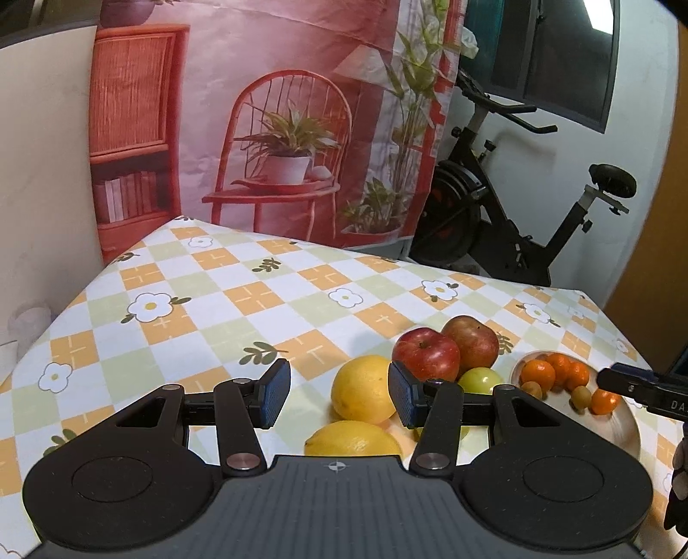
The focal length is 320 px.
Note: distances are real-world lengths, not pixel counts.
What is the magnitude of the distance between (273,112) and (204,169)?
0.231 m

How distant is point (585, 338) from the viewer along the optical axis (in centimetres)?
41.9

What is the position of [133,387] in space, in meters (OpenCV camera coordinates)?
(-0.178, 0.085, 0.232)

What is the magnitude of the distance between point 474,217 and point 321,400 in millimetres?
1264

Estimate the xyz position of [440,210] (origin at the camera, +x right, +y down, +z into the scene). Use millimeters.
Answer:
(472, -363, 1395)

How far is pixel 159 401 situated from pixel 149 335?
0.247 meters

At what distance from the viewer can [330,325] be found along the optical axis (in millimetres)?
359

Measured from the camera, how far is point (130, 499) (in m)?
0.041

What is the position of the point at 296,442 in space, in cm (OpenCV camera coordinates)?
(-3.2, 11.8, 22.9)

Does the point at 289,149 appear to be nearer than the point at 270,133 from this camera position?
No

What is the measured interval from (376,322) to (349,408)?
0.163 m

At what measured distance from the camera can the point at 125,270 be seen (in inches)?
14.64

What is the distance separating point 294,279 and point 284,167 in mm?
548

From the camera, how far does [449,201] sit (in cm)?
134.9

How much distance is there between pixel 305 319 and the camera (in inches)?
14.18

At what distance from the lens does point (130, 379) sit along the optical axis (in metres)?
0.238

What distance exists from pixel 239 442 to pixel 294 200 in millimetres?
926

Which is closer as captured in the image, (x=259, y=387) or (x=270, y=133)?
(x=259, y=387)

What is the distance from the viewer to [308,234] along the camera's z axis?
1.046 metres

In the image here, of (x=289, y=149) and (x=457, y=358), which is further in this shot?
(x=289, y=149)

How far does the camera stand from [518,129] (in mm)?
1250

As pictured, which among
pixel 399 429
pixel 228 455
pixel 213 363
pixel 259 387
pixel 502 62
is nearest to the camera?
pixel 228 455

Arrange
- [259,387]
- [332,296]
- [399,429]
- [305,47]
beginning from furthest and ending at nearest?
[305,47] → [332,296] → [399,429] → [259,387]
